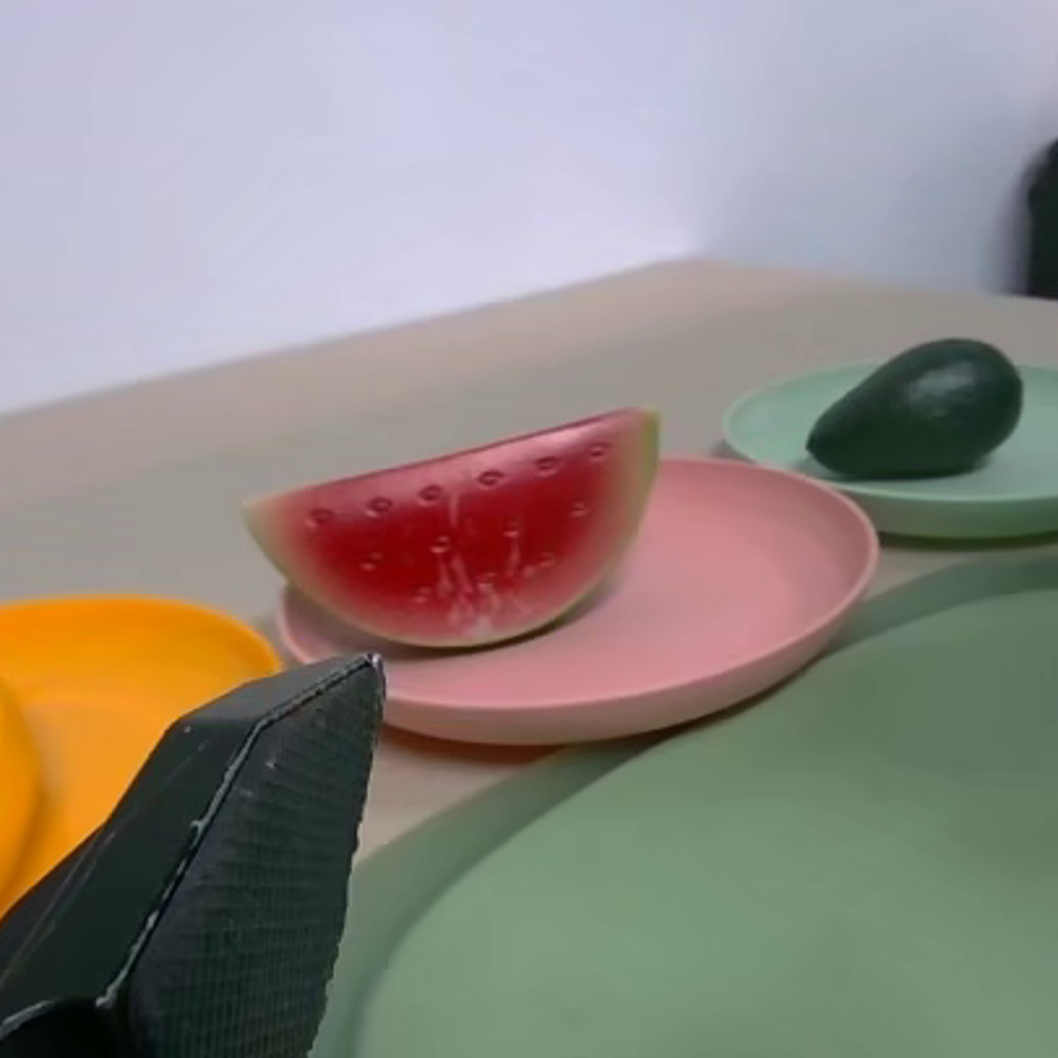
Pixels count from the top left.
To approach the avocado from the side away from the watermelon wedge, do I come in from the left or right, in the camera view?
right
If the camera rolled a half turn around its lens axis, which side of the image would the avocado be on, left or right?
left
